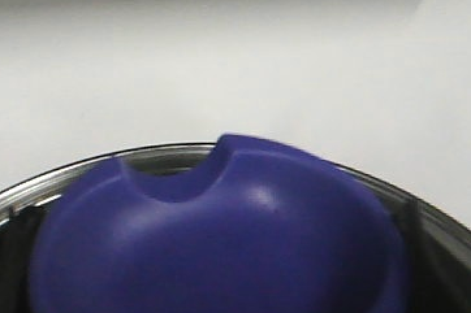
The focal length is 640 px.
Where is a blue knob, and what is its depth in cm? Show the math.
Position in the image: (238, 281)
Opposite edges: (30, 272), (406, 272)
Apparent span = 406 − 30 = 376 px
Actual span ≈ 4.9 cm
Distance from the camera = focal length × actual span ÷ apparent span = 640 × 4.9 ÷ 376 = 8.3 cm
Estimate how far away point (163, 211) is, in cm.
9.3
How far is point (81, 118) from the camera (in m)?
0.395
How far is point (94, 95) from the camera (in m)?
0.394
